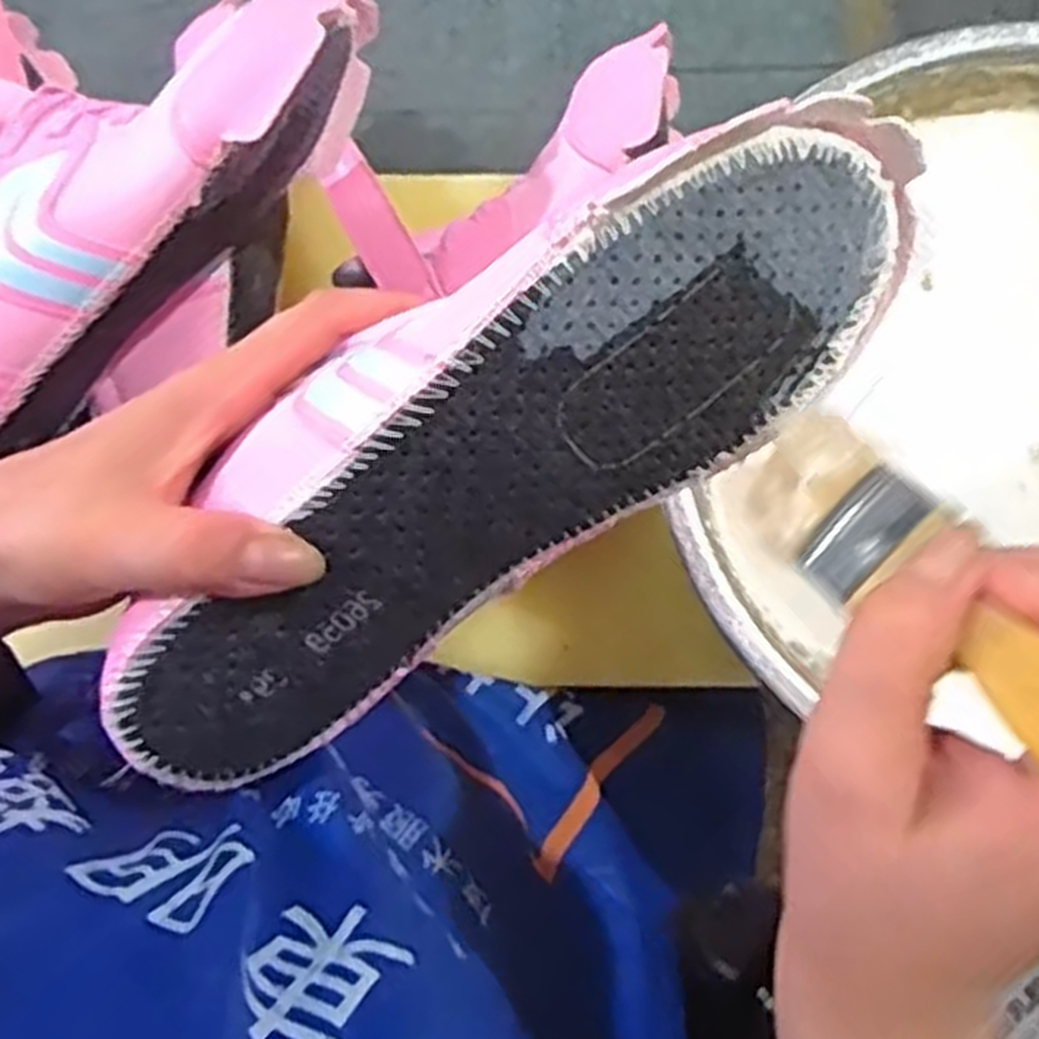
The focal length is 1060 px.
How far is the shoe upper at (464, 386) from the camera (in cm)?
32.2
